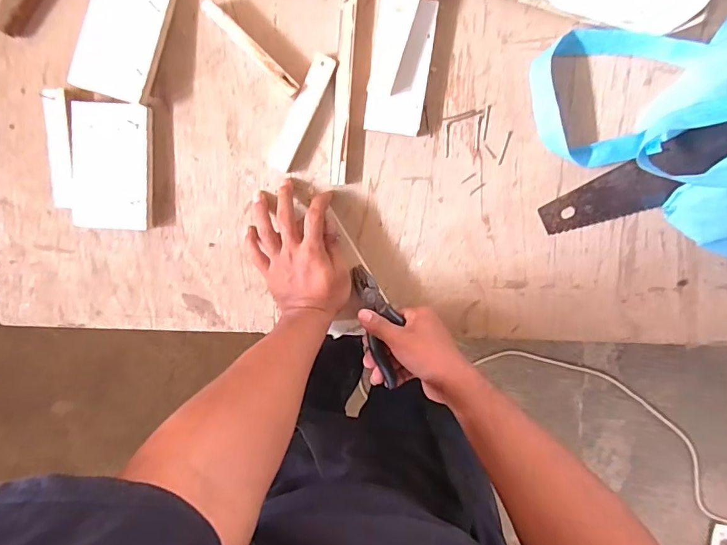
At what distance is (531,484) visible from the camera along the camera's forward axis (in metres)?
0.41

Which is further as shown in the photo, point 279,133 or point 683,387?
point 683,387

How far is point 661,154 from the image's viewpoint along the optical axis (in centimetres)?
54.9

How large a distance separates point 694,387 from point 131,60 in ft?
4.95

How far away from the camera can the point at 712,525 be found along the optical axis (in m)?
1.41

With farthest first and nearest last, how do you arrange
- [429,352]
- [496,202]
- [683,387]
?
1. [683,387]
2. [496,202]
3. [429,352]

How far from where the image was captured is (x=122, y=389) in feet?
4.73

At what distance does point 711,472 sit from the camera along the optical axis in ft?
4.53

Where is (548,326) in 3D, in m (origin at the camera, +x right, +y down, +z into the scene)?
(0.234, 0.065, 0.611)

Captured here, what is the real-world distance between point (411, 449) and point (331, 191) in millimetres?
331

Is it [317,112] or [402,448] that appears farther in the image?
[402,448]

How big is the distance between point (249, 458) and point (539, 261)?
405mm

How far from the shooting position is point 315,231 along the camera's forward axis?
52.9 centimetres

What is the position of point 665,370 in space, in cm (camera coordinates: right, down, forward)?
(81.1, 25.6, 131.5)

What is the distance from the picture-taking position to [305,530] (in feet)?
1.22

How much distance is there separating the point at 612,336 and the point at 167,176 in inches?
23.34

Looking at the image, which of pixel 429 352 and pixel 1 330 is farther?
pixel 1 330

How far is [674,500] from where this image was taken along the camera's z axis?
1.39 m

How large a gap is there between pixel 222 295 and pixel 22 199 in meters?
0.28

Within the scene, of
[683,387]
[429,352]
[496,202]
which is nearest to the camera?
[429,352]

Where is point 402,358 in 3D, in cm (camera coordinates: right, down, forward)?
(4.3, 9.3, 53.4)

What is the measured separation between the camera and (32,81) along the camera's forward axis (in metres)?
0.53

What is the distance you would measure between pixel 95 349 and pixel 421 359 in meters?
1.25
